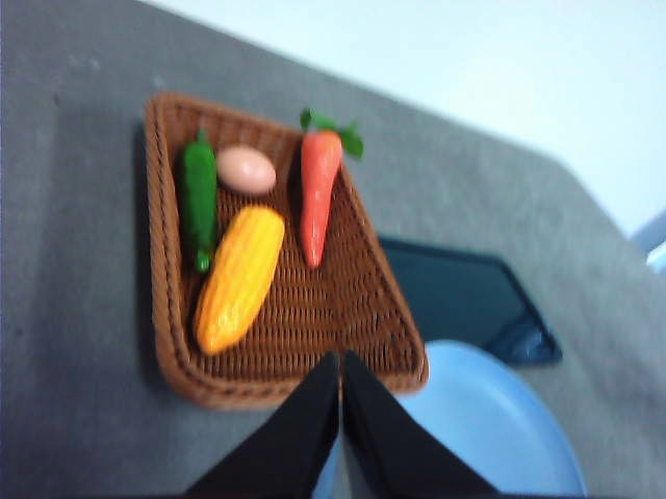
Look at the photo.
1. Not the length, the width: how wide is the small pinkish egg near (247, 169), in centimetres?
about 5.3 centimetres
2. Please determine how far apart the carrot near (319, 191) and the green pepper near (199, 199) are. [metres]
about 0.115 metres
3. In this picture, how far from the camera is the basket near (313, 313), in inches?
about 16.0 inches
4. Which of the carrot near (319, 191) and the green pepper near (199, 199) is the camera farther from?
the carrot
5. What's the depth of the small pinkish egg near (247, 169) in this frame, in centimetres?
about 43.3 centimetres
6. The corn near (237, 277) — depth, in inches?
about 13.0 inches
